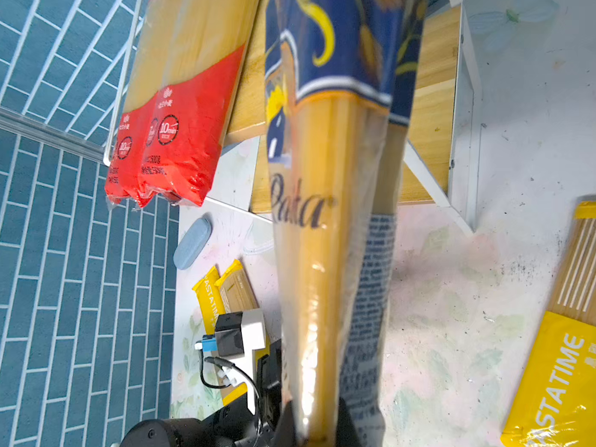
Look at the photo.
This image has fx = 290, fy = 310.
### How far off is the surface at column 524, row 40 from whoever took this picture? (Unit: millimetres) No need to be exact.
421 mm or so.

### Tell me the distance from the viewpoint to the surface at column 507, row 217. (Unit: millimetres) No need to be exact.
380 mm or so.

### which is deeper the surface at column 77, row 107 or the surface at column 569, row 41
The surface at column 77, row 107 sits farther back.

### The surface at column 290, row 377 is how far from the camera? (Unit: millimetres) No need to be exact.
I'd estimate 72 mm.

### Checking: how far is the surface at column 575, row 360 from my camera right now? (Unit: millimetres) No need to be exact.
It's 287 mm away.

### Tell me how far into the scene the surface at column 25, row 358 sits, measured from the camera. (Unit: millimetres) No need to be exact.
That's 624 mm.

